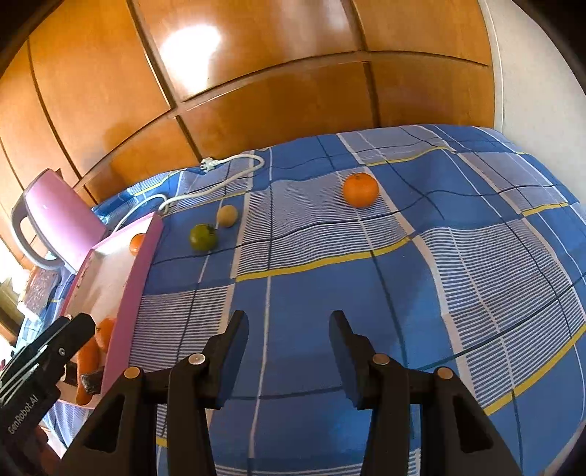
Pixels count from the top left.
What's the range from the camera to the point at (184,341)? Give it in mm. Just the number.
174
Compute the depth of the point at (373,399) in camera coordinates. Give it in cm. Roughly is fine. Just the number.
6
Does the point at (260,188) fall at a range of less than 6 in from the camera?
No
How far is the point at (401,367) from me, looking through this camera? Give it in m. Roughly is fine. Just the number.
0.07
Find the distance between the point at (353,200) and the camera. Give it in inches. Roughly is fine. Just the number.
9
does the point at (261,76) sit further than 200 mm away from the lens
Yes
